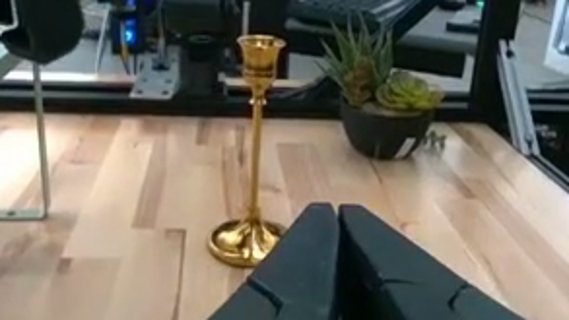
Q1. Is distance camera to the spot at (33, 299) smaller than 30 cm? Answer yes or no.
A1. No

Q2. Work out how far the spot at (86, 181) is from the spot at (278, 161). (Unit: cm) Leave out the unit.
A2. 16.7

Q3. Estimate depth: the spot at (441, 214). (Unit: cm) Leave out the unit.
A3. 50.1

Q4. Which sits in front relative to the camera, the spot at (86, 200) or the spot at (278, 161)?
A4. spot at (86, 200)

